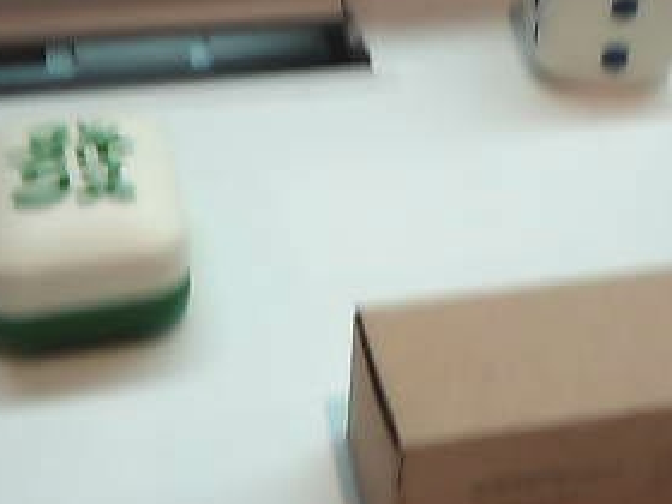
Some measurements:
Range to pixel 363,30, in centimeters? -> Approximately 66.2 cm.
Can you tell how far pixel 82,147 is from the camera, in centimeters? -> Roughly 46.5 cm from the viewpoint.
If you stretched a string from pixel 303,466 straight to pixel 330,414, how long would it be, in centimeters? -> Close to 2.7 cm.
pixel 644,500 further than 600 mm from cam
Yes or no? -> No
